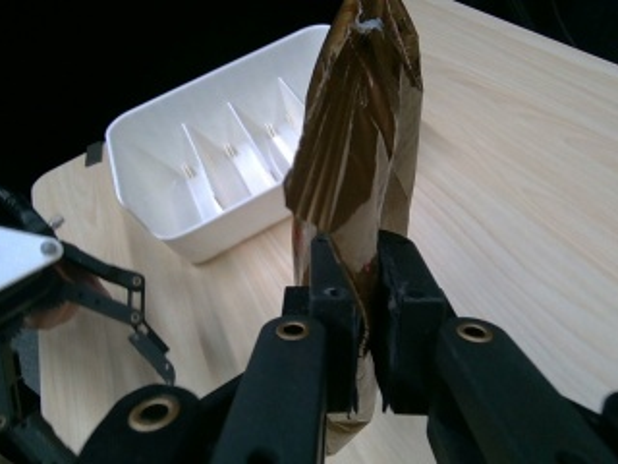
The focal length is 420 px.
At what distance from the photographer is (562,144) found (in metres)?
0.361

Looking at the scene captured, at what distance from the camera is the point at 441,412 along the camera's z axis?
7.2 centimetres

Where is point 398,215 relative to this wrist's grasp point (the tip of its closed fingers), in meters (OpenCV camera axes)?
(0.016, -0.013, 0.010)

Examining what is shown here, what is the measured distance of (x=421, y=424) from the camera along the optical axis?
0.253 m

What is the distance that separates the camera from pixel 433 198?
0.360 metres

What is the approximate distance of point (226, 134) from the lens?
0.446m

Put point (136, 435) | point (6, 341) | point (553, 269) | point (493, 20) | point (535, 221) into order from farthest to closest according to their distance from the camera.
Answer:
point (493, 20), point (535, 221), point (553, 269), point (6, 341), point (136, 435)

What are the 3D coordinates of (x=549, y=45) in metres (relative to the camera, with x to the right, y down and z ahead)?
(0.263, -0.204, 0.451)

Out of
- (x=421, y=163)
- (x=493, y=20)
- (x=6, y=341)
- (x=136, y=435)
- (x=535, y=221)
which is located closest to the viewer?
(x=136, y=435)

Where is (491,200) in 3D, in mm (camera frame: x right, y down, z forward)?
(151, -26, 344)

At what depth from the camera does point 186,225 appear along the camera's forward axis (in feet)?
1.346

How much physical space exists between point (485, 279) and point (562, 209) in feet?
0.291

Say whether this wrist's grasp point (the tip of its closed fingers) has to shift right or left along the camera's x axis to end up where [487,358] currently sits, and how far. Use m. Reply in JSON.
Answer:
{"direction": "right", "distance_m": 0.016}

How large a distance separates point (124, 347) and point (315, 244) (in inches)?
12.08

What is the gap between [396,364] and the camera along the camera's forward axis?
78 mm

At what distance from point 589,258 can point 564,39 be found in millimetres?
1337

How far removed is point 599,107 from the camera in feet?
1.237

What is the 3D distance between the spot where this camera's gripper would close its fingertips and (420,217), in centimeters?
25.3

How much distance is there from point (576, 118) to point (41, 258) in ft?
1.397

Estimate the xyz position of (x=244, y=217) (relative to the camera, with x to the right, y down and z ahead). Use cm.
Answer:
(-5.4, -1.2, 35.2)

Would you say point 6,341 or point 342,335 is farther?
point 6,341

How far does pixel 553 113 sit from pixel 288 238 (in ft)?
0.900

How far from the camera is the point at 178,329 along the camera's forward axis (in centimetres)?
34.4

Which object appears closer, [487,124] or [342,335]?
[342,335]

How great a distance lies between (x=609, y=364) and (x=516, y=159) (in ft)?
0.607

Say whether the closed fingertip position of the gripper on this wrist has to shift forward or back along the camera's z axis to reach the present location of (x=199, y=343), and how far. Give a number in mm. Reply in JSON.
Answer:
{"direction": "forward", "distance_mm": 219}
